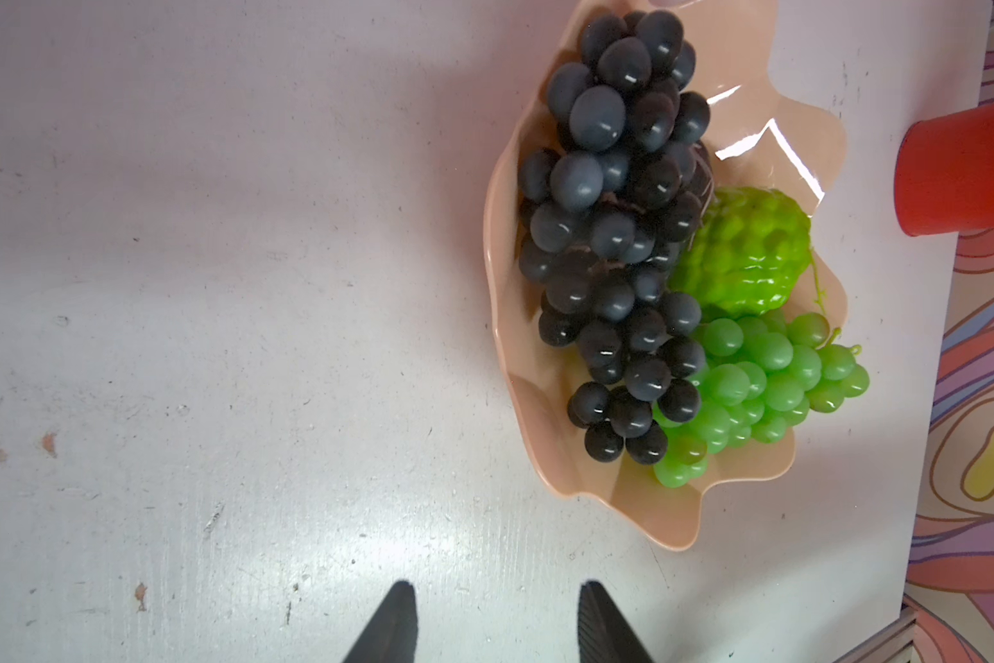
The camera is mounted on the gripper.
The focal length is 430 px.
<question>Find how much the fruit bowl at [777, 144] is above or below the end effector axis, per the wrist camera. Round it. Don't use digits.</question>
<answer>eight centimetres up</answer>
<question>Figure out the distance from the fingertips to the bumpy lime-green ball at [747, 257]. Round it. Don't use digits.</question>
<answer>twenty centimetres</answer>
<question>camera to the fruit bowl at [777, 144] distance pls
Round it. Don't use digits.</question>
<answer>twenty-five centimetres</answer>
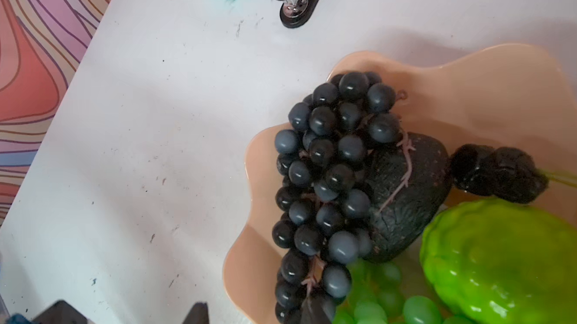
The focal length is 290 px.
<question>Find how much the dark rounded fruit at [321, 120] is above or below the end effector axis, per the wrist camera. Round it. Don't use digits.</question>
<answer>two centimetres up</answer>
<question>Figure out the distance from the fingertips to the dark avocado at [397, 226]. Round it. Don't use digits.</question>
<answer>thirteen centimetres</answer>
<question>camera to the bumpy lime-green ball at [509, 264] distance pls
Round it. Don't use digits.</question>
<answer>fourteen centimetres</answer>
